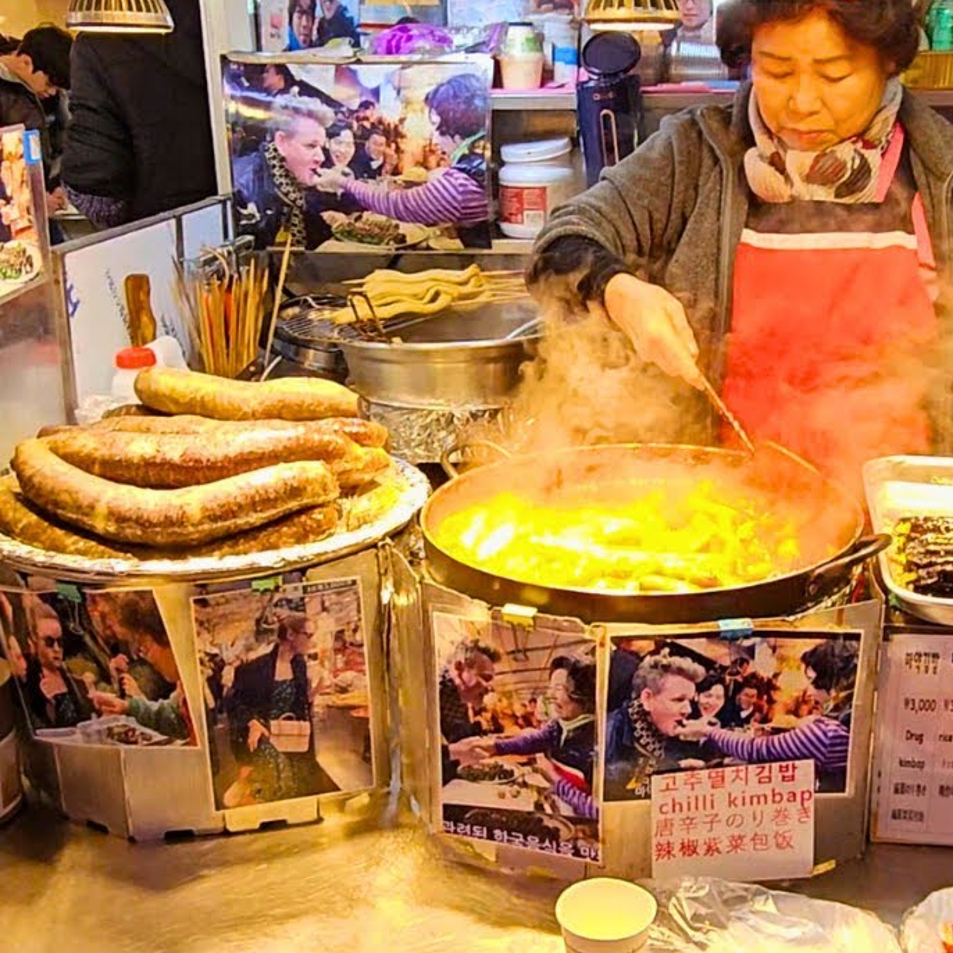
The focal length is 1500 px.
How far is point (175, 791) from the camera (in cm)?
143.7
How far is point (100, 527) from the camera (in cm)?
139.3
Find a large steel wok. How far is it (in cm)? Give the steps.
Location: (642, 479)
Edge pixels: (423, 523), (888, 541)
Size in the image = √((888 - 423)² + (541 - 523)²) = 465 px
True size ≈ 48.9 cm
Depth = focal length × true size / size in the image = 1500 × 48.9 / 465 = 157.7 cm
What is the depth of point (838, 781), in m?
1.38
